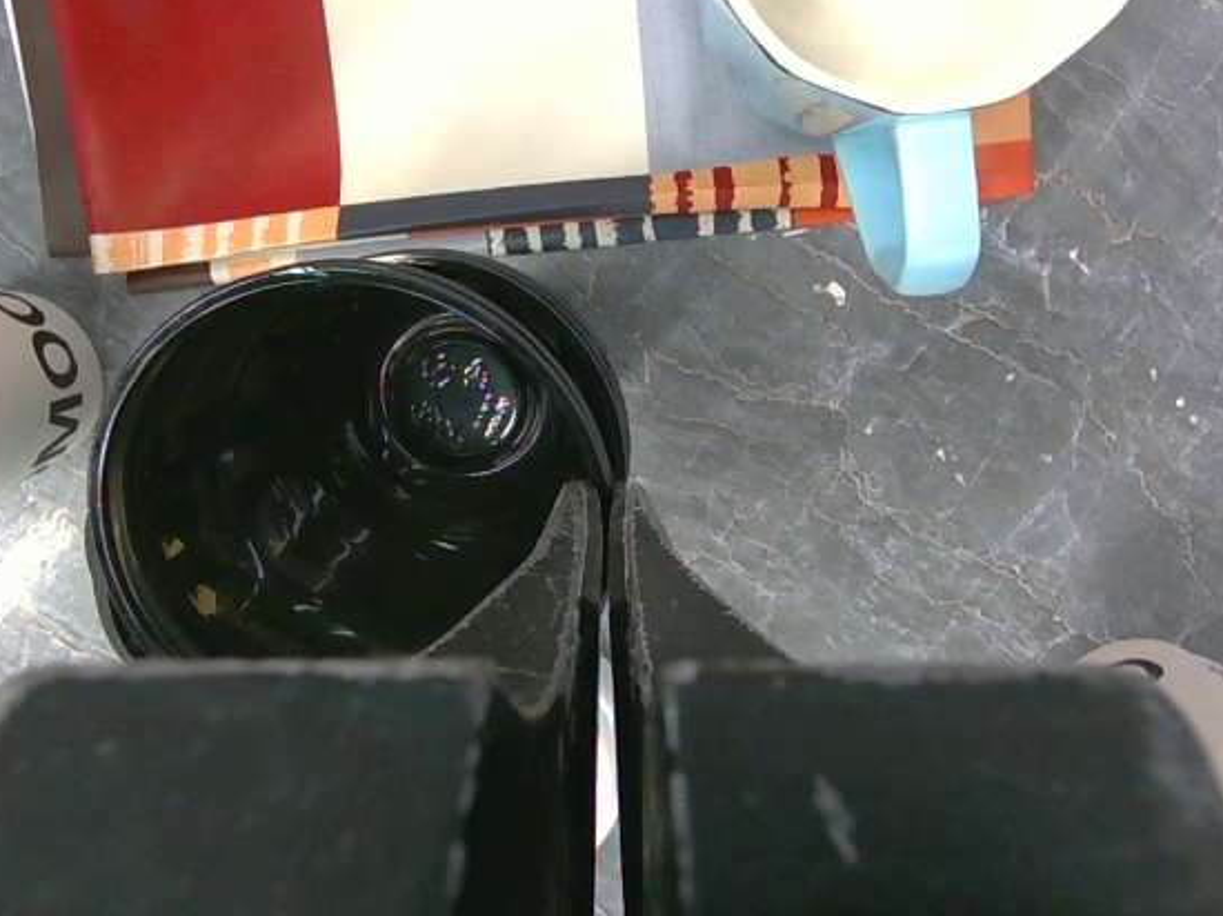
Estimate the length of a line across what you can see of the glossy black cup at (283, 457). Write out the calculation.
Actual span ≈ 9.1 cm
Edges: (92, 464), (625, 447)
Span in the image = √((625 − 92)² + (464 − 447)²) = 533 px
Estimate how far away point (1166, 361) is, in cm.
27.8
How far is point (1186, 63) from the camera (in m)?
0.261
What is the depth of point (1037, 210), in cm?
27.2
